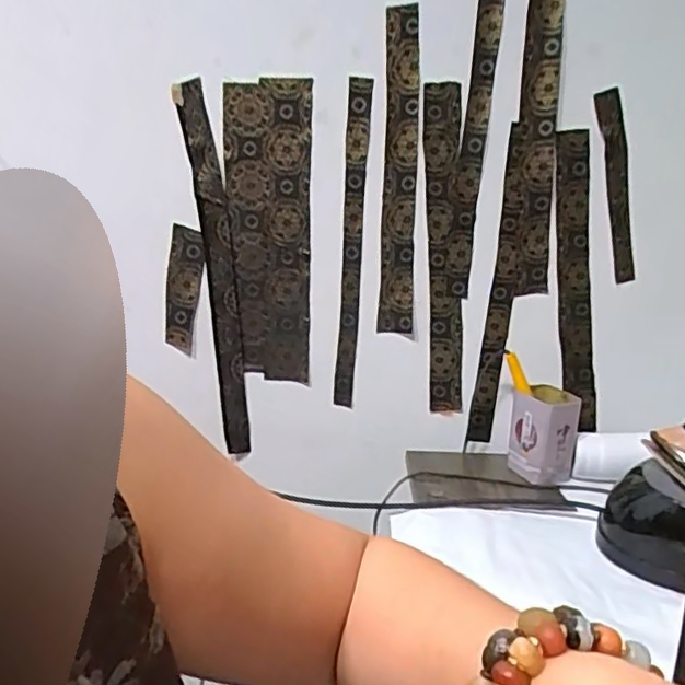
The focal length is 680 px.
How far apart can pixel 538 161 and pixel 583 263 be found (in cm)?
15.7

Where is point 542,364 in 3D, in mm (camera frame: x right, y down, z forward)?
(281, 32, 964)

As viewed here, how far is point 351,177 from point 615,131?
0.335 meters

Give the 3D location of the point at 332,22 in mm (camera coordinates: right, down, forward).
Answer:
(-13, -397, 848)

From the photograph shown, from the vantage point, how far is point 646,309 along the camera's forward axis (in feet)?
3.339

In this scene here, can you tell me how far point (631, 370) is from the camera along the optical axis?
44.58 inches

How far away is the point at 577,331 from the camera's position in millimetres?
947

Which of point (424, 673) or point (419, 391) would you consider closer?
point (424, 673)

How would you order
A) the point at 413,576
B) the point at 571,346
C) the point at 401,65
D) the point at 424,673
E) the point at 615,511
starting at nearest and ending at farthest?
the point at 424,673 < the point at 413,576 < the point at 615,511 < the point at 401,65 < the point at 571,346

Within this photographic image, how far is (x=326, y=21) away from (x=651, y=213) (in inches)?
19.54

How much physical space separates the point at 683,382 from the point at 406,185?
1.955ft

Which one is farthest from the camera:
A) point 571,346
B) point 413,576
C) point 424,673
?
point 571,346

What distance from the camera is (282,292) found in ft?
3.151

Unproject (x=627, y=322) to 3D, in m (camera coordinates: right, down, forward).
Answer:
(0.436, -0.031, 1.046)

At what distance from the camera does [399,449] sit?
38.69 inches

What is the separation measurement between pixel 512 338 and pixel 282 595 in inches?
28.33

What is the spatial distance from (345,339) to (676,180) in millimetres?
490

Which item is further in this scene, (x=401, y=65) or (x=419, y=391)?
(x=419, y=391)

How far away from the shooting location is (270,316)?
970 mm

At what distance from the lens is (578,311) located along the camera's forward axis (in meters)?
0.948

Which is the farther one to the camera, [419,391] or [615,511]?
[419,391]

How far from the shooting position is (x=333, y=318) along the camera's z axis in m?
0.972

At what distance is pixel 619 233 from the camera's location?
0.939 meters
